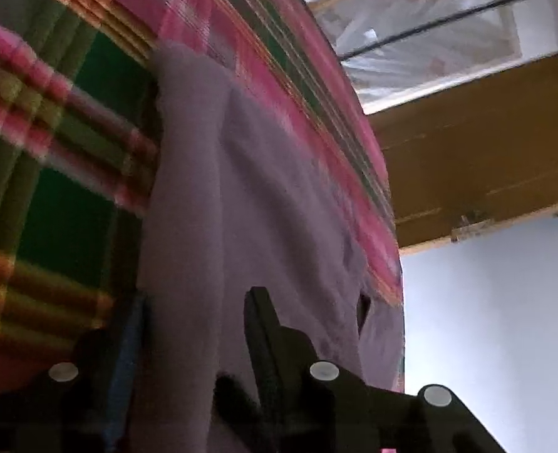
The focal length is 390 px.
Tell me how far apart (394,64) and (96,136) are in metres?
2.093

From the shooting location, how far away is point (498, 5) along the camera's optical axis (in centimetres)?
152.4

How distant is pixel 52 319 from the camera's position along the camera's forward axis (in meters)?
0.105

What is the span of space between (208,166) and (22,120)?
0.071 meters

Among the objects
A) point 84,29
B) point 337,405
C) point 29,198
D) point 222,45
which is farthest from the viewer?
point 222,45

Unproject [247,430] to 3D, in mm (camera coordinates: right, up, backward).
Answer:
(-10, -89, -150)

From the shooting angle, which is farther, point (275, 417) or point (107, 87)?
point (107, 87)

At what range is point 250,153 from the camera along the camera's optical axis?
0.180m

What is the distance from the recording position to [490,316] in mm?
1392

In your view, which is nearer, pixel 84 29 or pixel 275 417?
pixel 275 417

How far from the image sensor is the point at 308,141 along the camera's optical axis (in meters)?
0.382

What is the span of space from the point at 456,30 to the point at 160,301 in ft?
7.021

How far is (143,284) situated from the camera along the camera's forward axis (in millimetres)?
120

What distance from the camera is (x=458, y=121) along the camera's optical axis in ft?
5.673

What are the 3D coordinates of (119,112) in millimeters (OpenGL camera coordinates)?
(-68, 49, -151)

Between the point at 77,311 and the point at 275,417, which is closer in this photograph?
the point at 275,417

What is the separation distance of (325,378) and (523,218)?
4.742 ft

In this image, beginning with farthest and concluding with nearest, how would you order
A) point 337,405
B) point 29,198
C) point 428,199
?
1. point 428,199
2. point 29,198
3. point 337,405

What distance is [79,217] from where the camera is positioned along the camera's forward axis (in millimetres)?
123

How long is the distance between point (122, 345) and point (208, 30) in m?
0.231

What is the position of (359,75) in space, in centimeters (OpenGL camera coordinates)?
(47.7, 82.2, -199.9)

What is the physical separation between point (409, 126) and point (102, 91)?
1.975 metres

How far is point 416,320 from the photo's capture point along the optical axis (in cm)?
155.1
